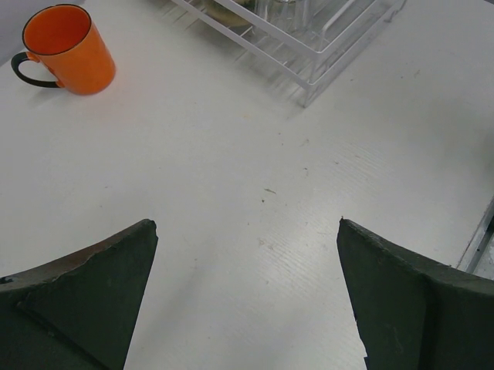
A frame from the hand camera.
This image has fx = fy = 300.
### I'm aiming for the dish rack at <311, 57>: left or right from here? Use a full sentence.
The dish rack at <311, 57> is positioned to the gripper's right.

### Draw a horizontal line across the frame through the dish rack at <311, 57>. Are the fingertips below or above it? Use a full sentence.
In the frame, the fingertips are below the dish rack at <311, 57>.

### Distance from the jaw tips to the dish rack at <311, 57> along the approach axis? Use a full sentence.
Depth-wise, along the approach, the dish rack at <311, 57> lies in front of the fingers by 25.3 cm.

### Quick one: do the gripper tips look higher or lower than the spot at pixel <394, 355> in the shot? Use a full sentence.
The gripper tips are higher in the shot.

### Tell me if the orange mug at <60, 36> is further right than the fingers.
Nope

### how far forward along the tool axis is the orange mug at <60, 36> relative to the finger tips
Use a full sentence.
The orange mug at <60, 36> lies ahead of the gripper tips, along the gripper axis, by 34.8 cm.

